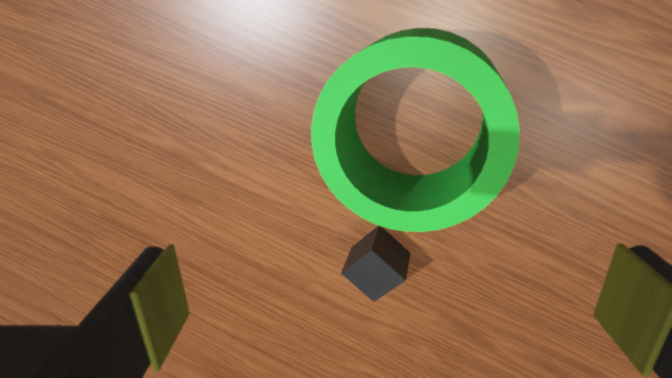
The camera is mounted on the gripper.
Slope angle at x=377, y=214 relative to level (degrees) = 0
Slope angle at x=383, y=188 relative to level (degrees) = 90
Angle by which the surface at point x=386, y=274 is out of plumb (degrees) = 90
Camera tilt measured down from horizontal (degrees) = 59
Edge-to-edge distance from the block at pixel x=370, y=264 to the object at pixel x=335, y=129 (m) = 0.031
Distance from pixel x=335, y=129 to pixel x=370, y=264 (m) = 0.099
